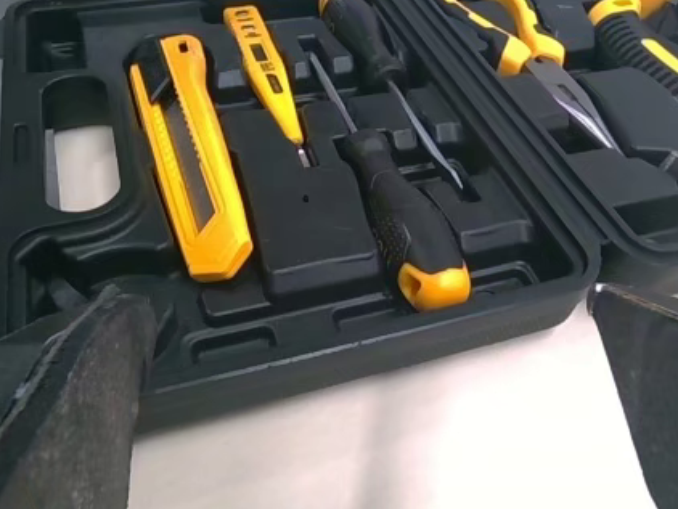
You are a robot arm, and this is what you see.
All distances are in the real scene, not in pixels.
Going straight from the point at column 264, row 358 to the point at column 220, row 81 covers 15 cm.
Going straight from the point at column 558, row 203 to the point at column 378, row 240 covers 7 cm.
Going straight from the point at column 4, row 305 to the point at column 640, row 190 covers 22 cm.
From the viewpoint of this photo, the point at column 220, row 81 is 27 cm away.
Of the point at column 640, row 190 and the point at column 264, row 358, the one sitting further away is the point at column 640, row 190.
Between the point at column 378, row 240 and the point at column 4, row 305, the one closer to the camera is the point at column 4, row 305.
